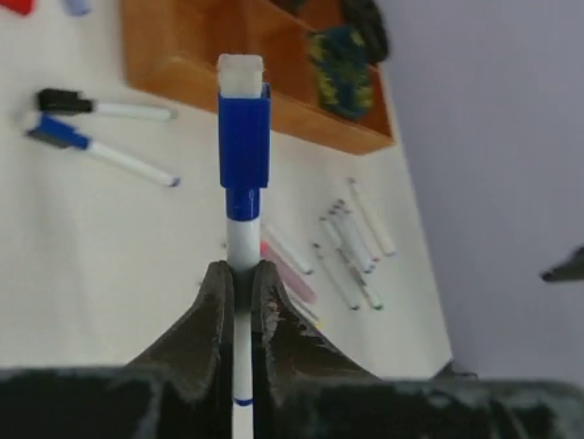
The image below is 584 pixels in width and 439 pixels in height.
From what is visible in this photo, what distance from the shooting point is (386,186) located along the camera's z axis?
2.212 feet

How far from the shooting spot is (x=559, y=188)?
71.1 centimetres

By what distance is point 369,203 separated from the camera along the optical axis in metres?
0.613

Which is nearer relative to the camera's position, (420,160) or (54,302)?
(54,302)

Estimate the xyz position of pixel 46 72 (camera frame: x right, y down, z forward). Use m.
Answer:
(-0.144, -0.086, 0.286)

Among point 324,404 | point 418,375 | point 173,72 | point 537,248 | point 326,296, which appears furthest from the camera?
point 537,248

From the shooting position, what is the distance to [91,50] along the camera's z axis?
31.7 centimetres

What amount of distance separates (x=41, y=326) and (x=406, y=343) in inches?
18.01

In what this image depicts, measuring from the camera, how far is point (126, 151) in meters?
0.324

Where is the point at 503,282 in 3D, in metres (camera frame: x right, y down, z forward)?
(0.302, 0.090, 0.757)

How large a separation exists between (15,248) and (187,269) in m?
0.121

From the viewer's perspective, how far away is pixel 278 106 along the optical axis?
0.415 meters

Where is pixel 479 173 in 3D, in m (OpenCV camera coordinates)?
(0.272, -0.067, 0.764)

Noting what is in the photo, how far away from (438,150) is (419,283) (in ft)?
0.724

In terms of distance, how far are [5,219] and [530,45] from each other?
70.6 centimetres

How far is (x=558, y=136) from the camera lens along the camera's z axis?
0.707 metres

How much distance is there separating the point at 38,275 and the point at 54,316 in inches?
0.90

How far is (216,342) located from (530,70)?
75.2cm

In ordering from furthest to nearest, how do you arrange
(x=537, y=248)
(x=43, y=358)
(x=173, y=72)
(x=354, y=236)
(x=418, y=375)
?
(x=537, y=248)
(x=418, y=375)
(x=354, y=236)
(x=173, y=72)
(x=43, y=358)

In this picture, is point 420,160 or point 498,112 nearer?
point 498,112

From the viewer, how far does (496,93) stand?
2.440 ft

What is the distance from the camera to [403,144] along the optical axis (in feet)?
2.691

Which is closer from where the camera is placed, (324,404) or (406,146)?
(324,404)
